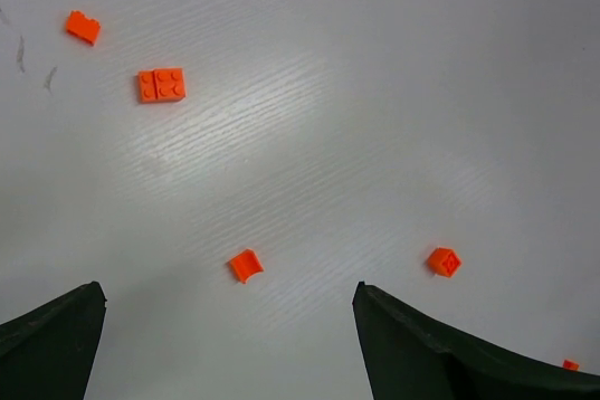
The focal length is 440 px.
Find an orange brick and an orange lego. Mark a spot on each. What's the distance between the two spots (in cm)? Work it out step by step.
Orange brick: pixel (445, 262), depth: about 32.8 cm
Orange lego: pixel (82, 27), depth: about 22.9 cm
Difference across the image: about 26.9 cm
Depth difference = 32.8 - 22.9 = 9.9 cm
Straight-line distance = sqrt(difference across the image^2 + depth difference^2) = sqrt(26.9^2 + 9.9^2) = 28.7 cm
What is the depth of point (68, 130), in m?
0.238
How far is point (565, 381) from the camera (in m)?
0.064
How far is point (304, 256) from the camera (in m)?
0.298
